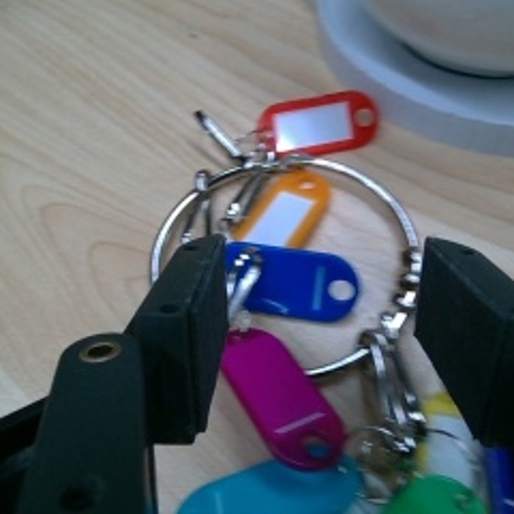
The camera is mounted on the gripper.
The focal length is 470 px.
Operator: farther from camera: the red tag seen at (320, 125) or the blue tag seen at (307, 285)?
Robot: That's the red tag.
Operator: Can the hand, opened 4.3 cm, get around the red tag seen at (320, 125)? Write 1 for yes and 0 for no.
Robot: 1
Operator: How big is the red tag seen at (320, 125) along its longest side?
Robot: Looks like 4.6 cm.
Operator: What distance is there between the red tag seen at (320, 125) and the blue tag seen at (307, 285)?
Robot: My estimate is 6.9 cm.
